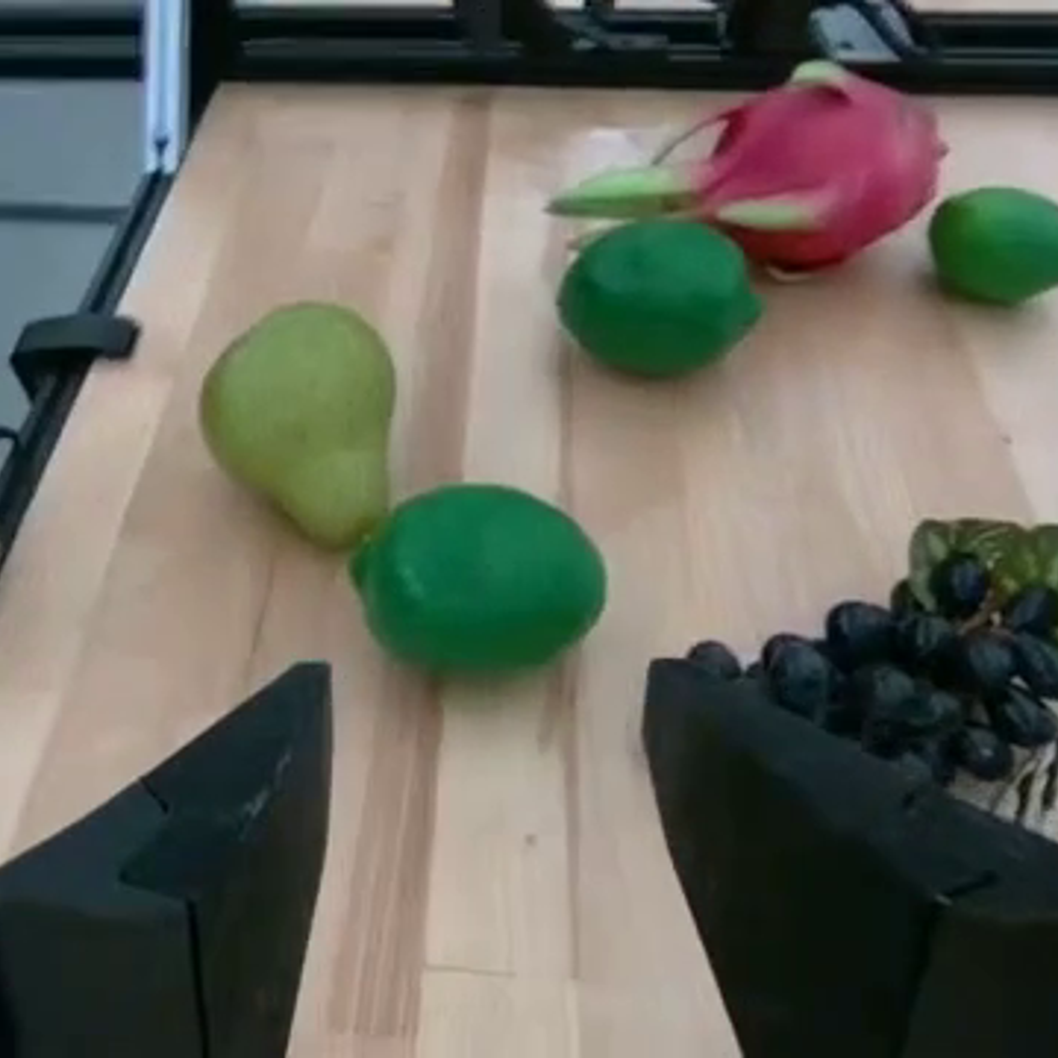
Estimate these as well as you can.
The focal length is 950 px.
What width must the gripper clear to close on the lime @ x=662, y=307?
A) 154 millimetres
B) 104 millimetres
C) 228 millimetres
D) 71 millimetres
D
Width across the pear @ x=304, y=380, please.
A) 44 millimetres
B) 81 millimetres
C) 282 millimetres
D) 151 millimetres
B
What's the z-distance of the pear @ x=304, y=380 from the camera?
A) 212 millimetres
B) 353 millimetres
B
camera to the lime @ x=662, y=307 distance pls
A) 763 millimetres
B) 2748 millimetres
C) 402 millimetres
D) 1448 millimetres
C
